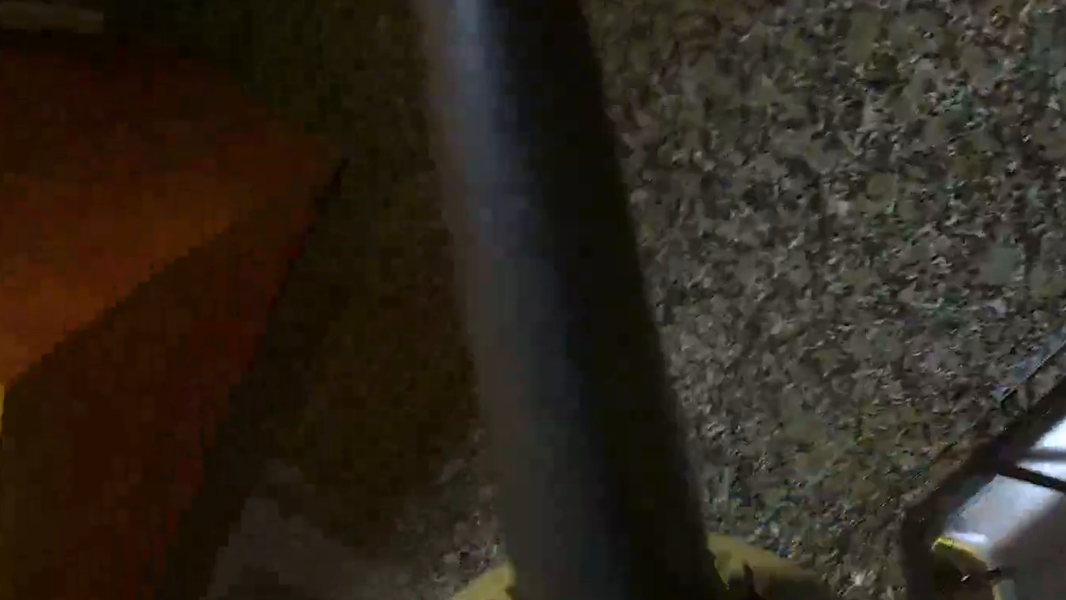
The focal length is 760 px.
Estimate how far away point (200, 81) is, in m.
0.443
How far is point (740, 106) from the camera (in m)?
0.439
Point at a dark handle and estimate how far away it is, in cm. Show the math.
Position in the image: (616, 579)
Endpoints: (475, 372), (655, 331)
Apparent size = sqrt((655 - 475)**2 + (372 - 331)**2) = 185 px
Physical size ~ 2.1 cm
Depth = focal length * physical size / apparent size = 760 * 2.1 / 185 = 8.6 cm
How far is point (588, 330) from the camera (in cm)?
8.1
